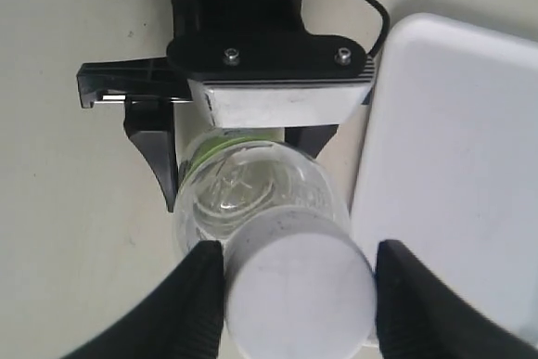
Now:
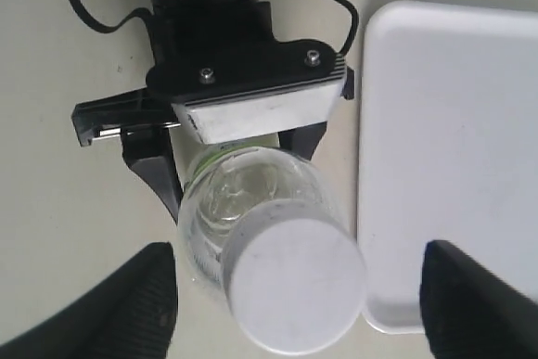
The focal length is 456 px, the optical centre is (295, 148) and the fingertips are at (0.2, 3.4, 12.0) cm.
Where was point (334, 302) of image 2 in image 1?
[337, 330]
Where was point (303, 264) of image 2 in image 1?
[310, 284]
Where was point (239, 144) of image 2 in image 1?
[246, 133]
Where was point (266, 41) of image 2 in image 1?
[296, 31]
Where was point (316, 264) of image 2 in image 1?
[324, 286]
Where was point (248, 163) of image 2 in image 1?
[259, 158]
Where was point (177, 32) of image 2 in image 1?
[204, 7]
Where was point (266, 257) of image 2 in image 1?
[272, 271]
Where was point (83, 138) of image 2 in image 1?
[86, 100]
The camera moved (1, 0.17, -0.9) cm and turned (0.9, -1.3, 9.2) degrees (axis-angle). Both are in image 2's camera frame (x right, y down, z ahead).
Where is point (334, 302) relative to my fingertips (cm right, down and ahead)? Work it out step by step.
Same point in image 1: (337, 330)
Lens distortion: small
Corrected for the turn = (337, 330) rotated by (-0.9, 1.3, -9.2) degrees = (377, 329)
Disparity in x = 377 − 334 = 43 px
Pixels from centre = 377 − 295 = 82 px
Depth = (focal length × move right − pixels from centre × move ahead) / disparity = (456 × 1 − 82 × (-0.9)) / 43 = (456 − (-73.8)) / 43 = 529.8 / 43 = 12.3 cm
Right of the camera = (x − centre x) × depth / focal length = (334 − 295) × 12.3 / 456 = 1.1 cm
Down from the camera = (y − centre y) × depth / focal length = (302 − 148) × 12.3 / 456 = 4.2 cm
Offset = (right, down, depth) − fingertips = (1.1, 4.2, 12.3) − (0.2, 3.4, 12.0) = (0.9, 0.8, 0.3) cm
Between the fingers? yes
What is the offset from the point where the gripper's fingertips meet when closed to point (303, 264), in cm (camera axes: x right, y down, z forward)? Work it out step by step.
Same point in image 1: (310, 284)
Lens distortion: small
Corrected for the turn = (310, 284) rotated by (-0.9, 1.3, -9.2) degrees = (343, 287)
Disparity in x = 343 − 303 = 40 px
Pixels from centre = 343 − 295 = 48 px
Depth = (focal length × move right − pixels from centre × move ahead) / disparity = (456 × 1 − 48 × (-0.9)) / 40 = (456 − (-43.2)) / 40 = 499.2 / 40 = 12.5 cm
Right of the camera = (x − centre x) × depth / focal length = (303 − 295) × 12.5 / 456 = 0.2 cm
Down from the camera = (y − centre y) × depth / focal length = (264 − 148) × 12.5 / 456 = 3.2 cm
Offset = (right, down, depth) − fingertips = (0.2, 3.2, 12.5) − (0.2, 3.4, 12.0) = (0.0, -0.2, 0.5) cm
Between the fingers? maybe
